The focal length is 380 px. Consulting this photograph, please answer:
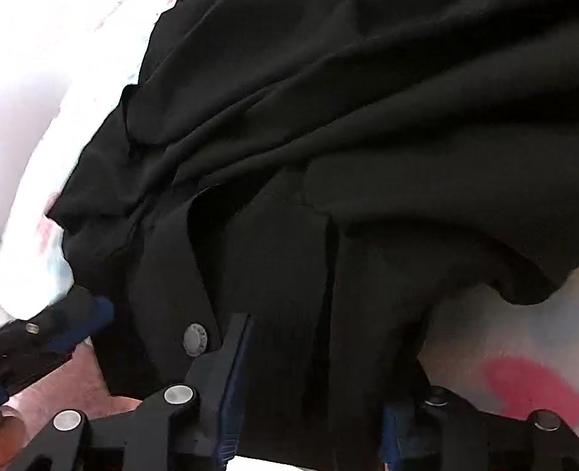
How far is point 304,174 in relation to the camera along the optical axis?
0.108 metres

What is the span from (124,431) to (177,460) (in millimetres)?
14

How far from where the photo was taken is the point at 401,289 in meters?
0.082

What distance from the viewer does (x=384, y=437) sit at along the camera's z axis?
0.232 feet

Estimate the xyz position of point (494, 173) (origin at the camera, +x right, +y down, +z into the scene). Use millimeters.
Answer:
(44, -13, 73)

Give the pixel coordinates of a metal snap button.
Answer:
(195, 338)

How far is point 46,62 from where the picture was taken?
6.666 ft

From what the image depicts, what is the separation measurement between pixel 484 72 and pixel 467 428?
7.8 cm

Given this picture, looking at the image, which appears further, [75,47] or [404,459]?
[75,47]

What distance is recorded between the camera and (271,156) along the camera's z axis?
116 mm

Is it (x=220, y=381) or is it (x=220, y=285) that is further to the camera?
(x=220, y=285)

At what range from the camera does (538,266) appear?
0.072m

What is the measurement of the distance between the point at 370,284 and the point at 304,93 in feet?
0.209

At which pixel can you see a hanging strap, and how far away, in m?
[355, 466], 0.082 m

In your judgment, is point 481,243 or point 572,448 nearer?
point 572,448

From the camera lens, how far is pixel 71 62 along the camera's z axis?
2.160 metres

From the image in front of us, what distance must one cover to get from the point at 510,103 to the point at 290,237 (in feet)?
0.219

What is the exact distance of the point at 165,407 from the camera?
0.070 meters

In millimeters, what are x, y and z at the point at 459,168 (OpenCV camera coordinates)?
(38, -15, 78)
